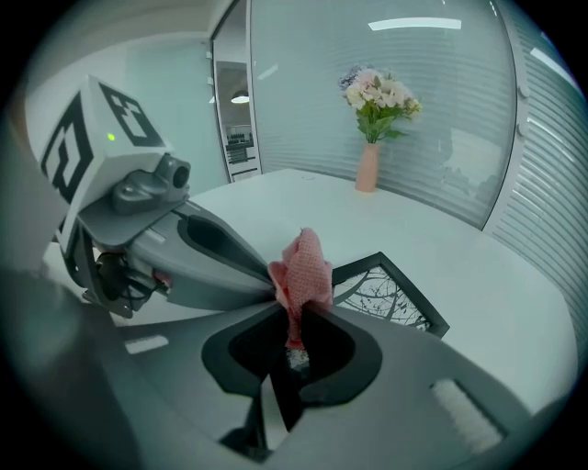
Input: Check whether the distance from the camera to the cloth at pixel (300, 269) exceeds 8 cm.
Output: yep
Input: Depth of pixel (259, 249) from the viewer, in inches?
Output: 7.6 in
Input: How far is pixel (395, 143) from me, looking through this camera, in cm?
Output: 29.7 cm
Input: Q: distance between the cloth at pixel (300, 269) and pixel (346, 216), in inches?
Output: 7.3 in
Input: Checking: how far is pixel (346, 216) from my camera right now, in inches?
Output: 9.9 in
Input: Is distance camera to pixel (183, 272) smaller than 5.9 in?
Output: yep
